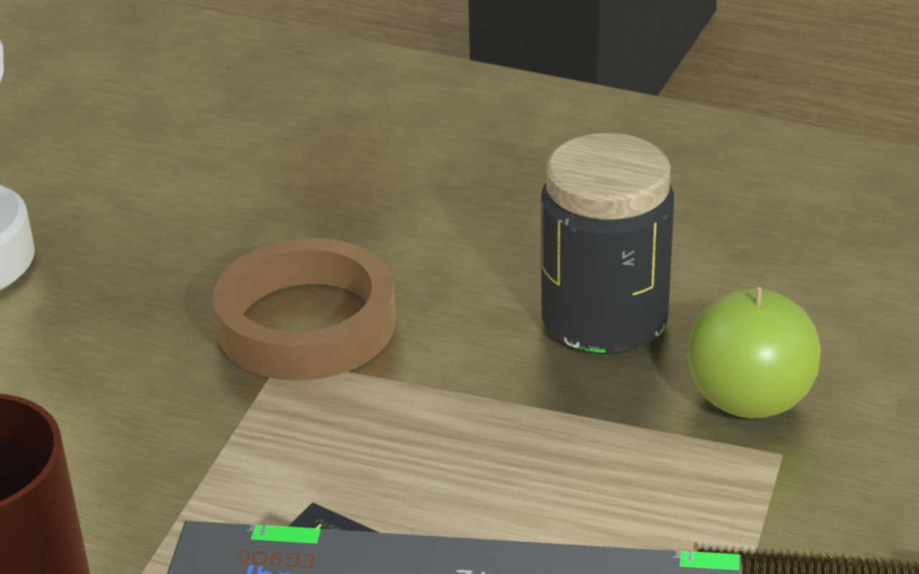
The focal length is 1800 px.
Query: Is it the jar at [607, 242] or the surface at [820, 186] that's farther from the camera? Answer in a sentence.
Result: When the jar at [607, 242] and the surface at [820, 186] are compared by camera distance, the farther is the surface at [820, 186].
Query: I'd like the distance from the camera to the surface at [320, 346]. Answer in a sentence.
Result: The picture puts the surface at [320, 346] at a depth of 0.954 metres.
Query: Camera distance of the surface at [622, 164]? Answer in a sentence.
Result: Looking through the camera, the surface at [622, 164] is about 0.939 metres away.
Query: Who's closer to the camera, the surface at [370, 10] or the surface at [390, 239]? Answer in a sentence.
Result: When the surface at [370, 10] and the surface at [390, 239] are compared by distance to the camera, the closer is the surface at [390, 239].
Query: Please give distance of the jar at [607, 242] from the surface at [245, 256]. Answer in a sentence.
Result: From the jar at [607, 242] to the surface at [245, 256] it is 0.217 metres.
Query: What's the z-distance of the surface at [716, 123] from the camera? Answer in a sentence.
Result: The depth of the surface at [716, 123] is 1.168 metres.
